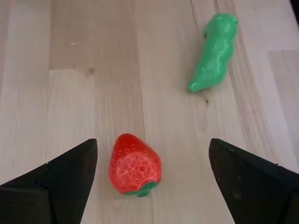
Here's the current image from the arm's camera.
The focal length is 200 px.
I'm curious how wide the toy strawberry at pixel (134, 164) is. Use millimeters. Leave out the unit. 39
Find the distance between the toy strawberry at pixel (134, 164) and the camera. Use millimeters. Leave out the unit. 145
